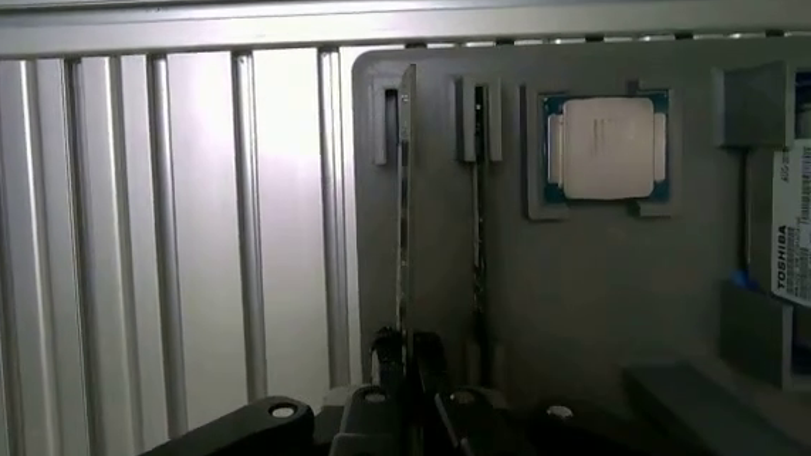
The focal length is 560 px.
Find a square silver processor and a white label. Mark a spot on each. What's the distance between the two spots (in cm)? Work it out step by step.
Square silver processor: at (608, 145), depth ≈ 22.9 cm
White label: at (788, 249), depth ≈ 21.1 cm
Offset across the image ≈ 7.4 cm
Depth offset = 22.9 - 21.1 = 1.8 cm
Distance = √(offset across the image² + depth offset²) = √(7.4² + 1.8²) = 7.6 cm
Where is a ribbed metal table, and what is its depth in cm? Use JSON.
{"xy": [115, 263], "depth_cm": 26.1}
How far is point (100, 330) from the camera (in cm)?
26.4
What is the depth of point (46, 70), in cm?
25.6
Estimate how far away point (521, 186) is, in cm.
24.1
